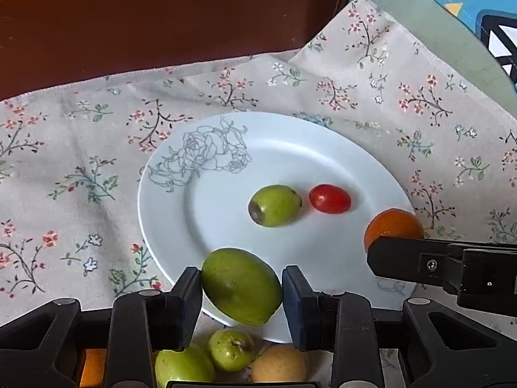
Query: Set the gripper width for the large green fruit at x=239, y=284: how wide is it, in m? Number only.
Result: 0.033
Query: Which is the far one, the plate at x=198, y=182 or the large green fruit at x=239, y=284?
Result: plate
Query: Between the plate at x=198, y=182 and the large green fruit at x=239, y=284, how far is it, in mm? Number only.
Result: 147
